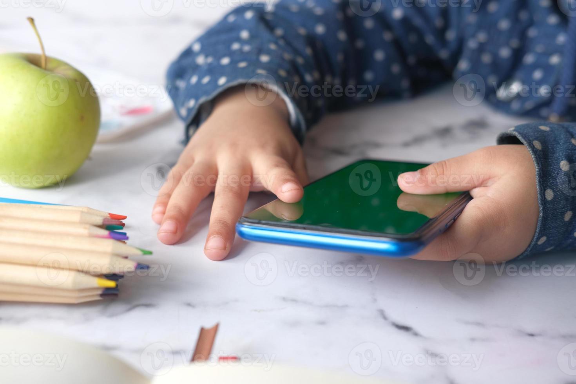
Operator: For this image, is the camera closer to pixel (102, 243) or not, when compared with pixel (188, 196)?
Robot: yes
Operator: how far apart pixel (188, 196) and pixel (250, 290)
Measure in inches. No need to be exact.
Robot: 3 inches
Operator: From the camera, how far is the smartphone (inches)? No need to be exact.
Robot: 15 inches
